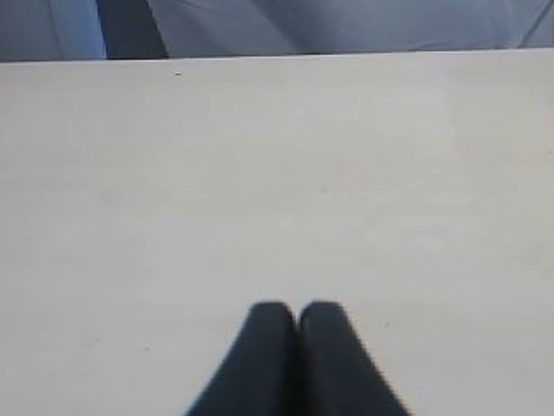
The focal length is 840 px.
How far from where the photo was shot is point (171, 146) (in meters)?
0.58

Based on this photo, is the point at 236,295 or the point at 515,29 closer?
the point at 236,295

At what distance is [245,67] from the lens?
26.72 inches

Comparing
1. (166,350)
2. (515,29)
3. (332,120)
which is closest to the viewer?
(166,350)

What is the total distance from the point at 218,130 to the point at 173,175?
62mm

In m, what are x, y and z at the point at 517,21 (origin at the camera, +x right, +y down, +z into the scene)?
(0.236, -0.183, 0.812)

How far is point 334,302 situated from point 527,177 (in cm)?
16.1

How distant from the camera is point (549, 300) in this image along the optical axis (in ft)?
1.36

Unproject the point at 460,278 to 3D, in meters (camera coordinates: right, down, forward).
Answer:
(0.094, 0.036, 0.434)

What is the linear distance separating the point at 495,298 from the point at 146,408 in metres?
0.17

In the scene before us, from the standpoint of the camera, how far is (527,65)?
0.64 metres

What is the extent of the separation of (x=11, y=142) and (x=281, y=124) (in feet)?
0.63

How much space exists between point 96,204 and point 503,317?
25.4 centimetres

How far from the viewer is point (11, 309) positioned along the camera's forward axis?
446 mm

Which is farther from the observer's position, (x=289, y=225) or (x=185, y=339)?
(x=289, y=225)

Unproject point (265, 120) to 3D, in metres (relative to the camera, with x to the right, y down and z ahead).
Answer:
(-0.008, -0.062, 0.596)

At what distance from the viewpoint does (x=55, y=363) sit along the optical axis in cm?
40.8

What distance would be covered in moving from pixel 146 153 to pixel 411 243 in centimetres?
20.3

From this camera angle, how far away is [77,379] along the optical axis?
0.40 m

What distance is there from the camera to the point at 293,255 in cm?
46.1

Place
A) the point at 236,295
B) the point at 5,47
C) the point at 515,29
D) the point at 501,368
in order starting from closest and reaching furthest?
the point at 501,368, the point at 236,295, the point at 515,29, the point at 5,47

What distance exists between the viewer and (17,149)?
59.1 centimetres

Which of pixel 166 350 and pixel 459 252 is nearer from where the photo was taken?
pixel 166 350
